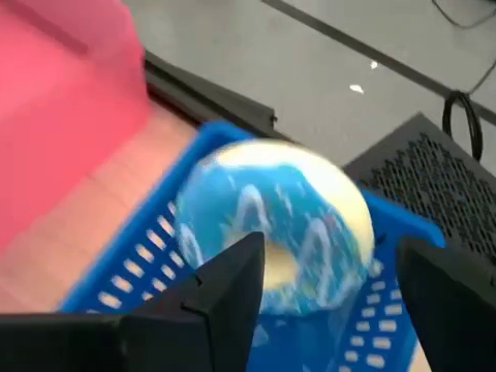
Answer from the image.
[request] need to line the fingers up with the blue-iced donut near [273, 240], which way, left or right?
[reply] In the photo, the blue-iced donut near [273, 240] is found to the left of the gripper.
